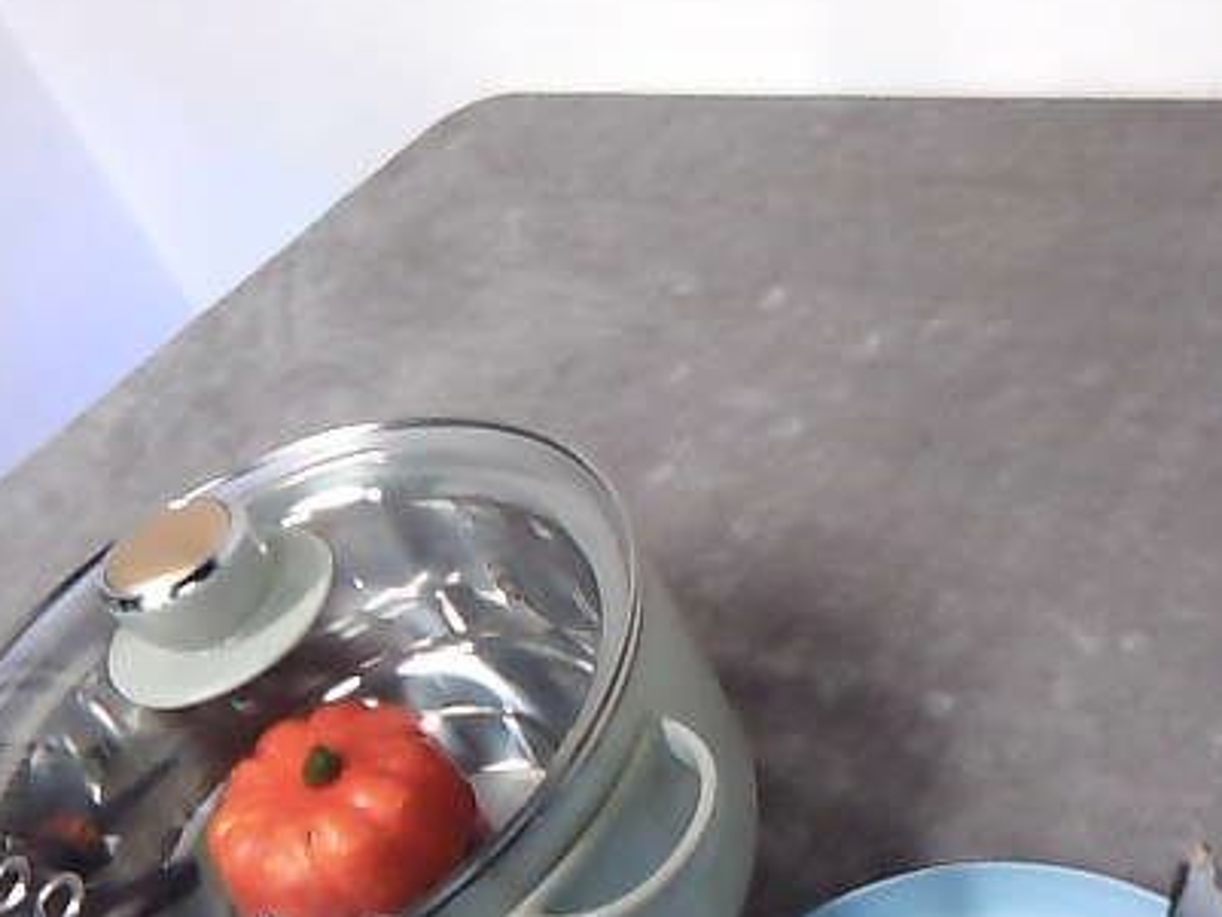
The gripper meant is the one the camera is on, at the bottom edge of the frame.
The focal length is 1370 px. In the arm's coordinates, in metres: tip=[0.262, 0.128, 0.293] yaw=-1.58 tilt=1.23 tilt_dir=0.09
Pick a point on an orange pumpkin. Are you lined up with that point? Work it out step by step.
Orange pumpkin: pixel (339, 824)
Spot straight below the gripper: below the picture
Gap right in the picture: about -0.156 m
Gap up in the picture: about 0.190 m
Picture right, in the arm's axes = (cos(yaw), sin(yaw)) = (cos(-1.58), sin(-1.58)) = (-0.009, -1.000)
Picture up, in the arm's axes = (-sin(yaw), cos(yaw)) = (1.000, -0.009)
Move = gap right * picture right + gap up * picture up = -0.156 * (-0.009, -1.000) + 0.190 * (1.000, -0.009) = (0.191, 0.154) m
New position = tip + move = (0.262, 0.128) + (0.191, 0.154) = (0.453, 0.282) m
Length of the move = sqrt(0.191^2 + 0.154^2) = 0.245 m
Lined up (within 0.02 m)? 0.245 >= 0.02, so no
